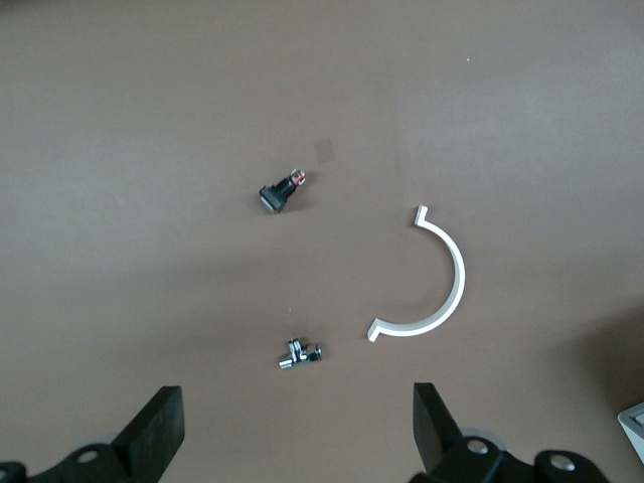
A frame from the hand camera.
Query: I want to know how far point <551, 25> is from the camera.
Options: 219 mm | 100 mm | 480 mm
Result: 480 mm
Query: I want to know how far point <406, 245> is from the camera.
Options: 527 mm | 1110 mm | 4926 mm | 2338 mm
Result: 527 mm
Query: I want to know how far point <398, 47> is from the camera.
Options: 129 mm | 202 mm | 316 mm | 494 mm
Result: 494 mm
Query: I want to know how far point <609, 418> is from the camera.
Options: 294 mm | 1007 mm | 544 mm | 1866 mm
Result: 544 mm
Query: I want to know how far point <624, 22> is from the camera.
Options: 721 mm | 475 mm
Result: 475 mm
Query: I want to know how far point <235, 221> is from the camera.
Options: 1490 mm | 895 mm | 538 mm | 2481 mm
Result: 538 mm
